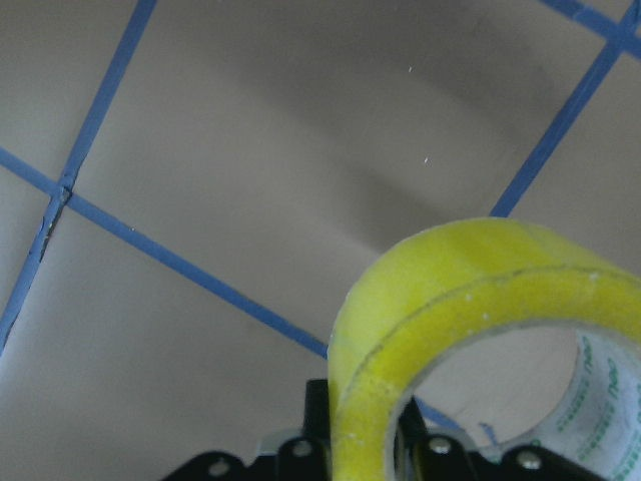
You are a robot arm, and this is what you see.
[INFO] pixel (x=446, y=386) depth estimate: 30 cm.
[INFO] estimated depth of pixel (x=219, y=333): 31 cm.
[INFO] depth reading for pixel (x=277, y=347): 31 cm.
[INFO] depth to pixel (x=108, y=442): 33 cm.
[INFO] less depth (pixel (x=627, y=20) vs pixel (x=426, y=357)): Pixel (x=426, y=357).
